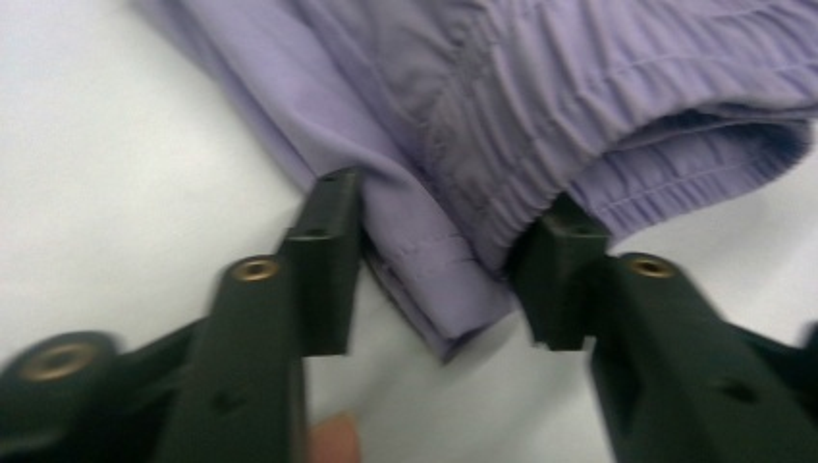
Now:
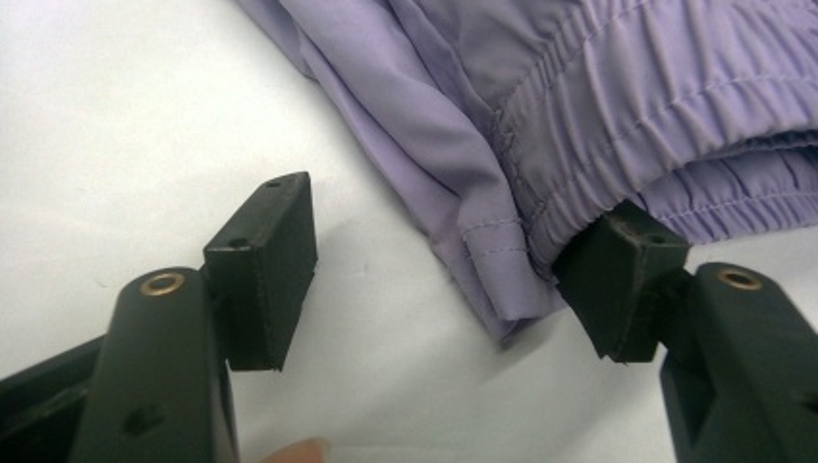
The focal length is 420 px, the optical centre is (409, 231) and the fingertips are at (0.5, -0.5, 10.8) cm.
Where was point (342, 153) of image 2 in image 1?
[270, 178]
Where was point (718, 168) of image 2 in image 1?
[647, 154]
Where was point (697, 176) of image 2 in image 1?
[629, 163]
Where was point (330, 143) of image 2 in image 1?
[257, 168]
